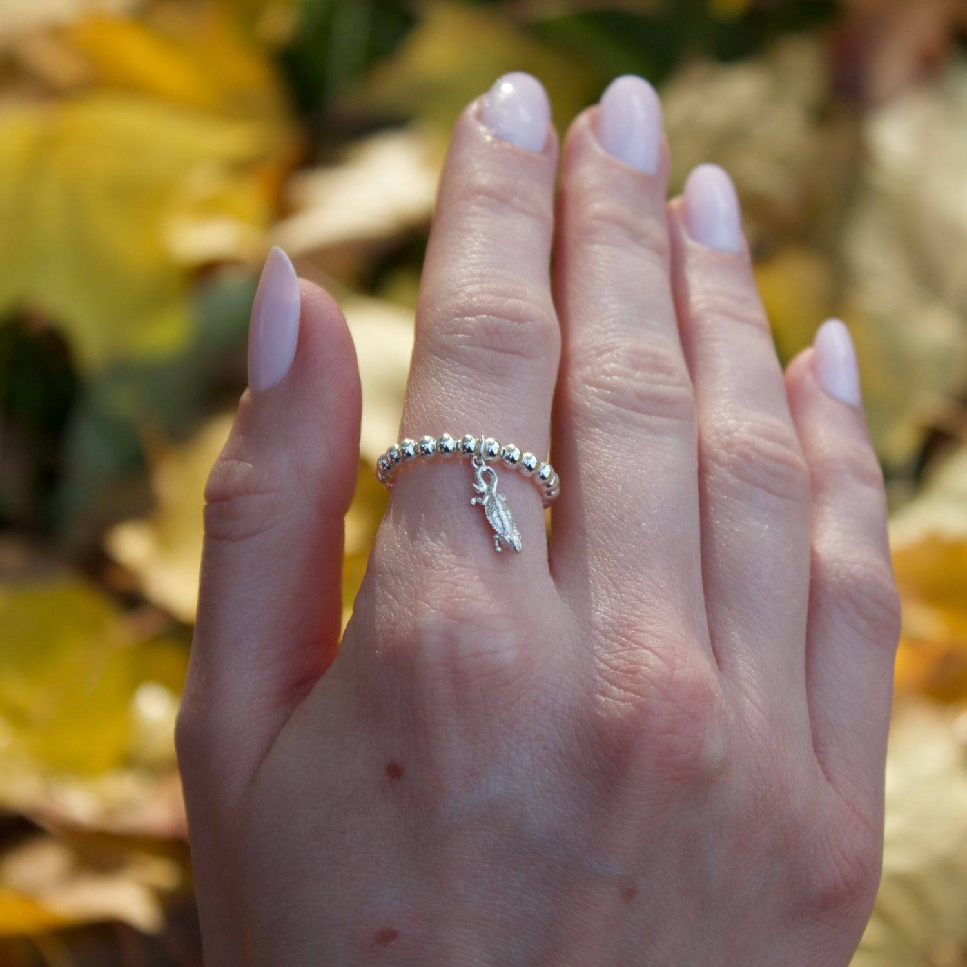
I'm curious how long the silver lizard charm is.

Around 14 millimetres.

